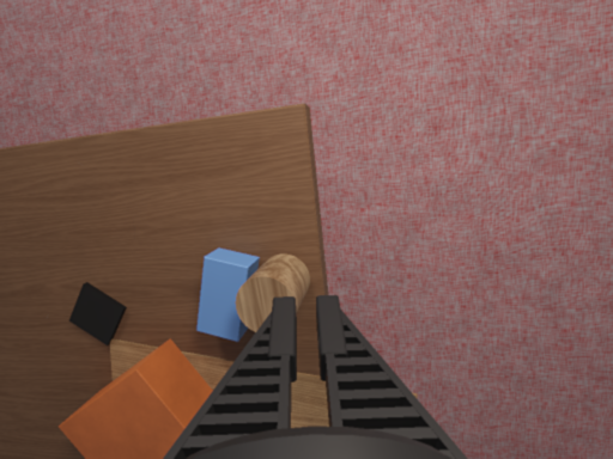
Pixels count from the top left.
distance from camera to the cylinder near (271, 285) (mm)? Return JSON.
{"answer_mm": 251}

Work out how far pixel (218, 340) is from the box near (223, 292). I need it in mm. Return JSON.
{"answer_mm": 77}

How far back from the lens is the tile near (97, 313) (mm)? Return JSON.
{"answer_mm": 357}

